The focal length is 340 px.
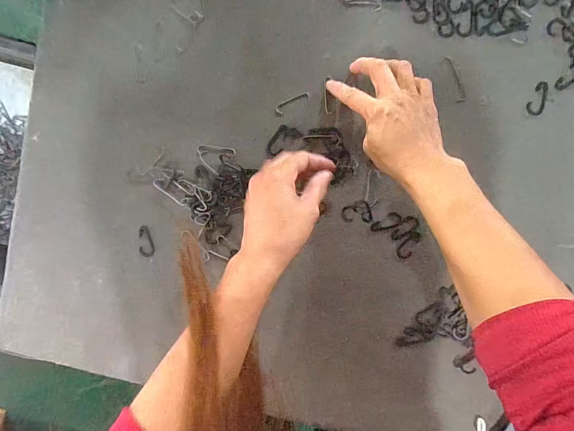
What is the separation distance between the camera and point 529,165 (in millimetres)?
395

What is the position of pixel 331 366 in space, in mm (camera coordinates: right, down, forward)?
(55, 188, 427)

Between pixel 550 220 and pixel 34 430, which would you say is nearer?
pixel 550 220

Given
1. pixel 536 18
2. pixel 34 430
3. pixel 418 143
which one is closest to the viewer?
pixel 418 143

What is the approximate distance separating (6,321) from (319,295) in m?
0.394

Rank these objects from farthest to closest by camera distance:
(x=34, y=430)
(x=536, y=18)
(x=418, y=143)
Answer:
(x=34, y=430) > (x=536, y=18) > (x=418, y=143)

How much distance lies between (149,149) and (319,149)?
0.196 m

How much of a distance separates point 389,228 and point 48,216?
0.407 meters

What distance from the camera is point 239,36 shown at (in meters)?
0.379

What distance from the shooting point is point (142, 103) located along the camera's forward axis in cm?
39.0

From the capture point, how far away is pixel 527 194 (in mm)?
401

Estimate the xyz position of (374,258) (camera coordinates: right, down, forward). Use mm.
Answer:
(105, 51, 411)

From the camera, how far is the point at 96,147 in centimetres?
39.7

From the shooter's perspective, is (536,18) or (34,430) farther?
(34,430)

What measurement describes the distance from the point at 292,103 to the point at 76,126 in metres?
0.249

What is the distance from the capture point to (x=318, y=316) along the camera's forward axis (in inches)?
16.60

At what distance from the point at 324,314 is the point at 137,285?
0.228m

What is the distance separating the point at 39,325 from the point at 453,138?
21.54 inches

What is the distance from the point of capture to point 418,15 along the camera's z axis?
37.3cm

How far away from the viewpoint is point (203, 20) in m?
0.375

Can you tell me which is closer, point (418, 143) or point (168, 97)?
point (418, 143)

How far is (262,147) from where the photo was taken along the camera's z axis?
39.3 centimetres

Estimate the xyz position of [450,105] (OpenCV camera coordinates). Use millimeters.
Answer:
(182, -122, 383)
